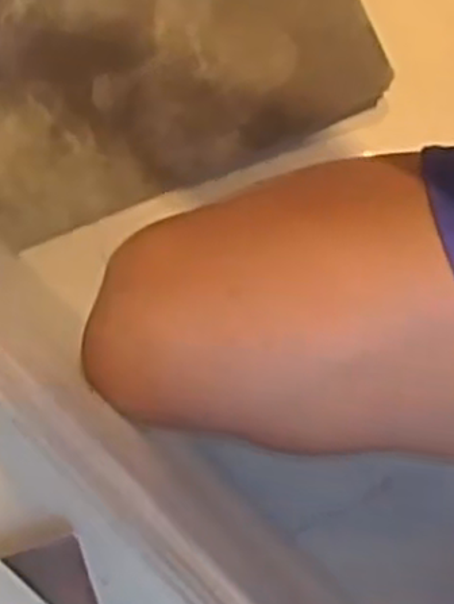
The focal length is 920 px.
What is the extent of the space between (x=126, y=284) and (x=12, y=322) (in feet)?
0.957

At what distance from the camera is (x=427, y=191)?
0.463 m

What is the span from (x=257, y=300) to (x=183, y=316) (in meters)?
0.039

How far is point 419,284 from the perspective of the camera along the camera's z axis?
450mm

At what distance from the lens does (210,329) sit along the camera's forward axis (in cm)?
46.6

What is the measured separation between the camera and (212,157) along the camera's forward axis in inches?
30.11

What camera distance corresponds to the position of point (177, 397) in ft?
1.570

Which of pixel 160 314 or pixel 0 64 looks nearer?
pixel 160 314

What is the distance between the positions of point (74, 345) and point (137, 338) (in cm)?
28.7

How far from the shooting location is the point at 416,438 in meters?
0.486

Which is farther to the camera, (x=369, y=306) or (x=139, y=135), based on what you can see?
(x=139, y=135)

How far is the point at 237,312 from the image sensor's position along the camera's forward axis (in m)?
0.464

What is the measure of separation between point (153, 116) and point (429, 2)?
264 mm

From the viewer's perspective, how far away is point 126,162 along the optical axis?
76.5cm

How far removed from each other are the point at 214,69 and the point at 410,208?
361 mm

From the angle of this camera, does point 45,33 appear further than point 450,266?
Yes

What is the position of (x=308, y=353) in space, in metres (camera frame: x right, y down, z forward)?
(0.041, 0.025, 0.461)

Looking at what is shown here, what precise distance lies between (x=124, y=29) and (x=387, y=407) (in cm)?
46.4

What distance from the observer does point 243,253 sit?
46.9 centimetres

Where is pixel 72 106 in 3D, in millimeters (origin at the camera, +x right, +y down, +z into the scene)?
(-130, -166, 782)

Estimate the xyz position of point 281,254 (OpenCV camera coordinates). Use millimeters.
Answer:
(28, -24, 464)
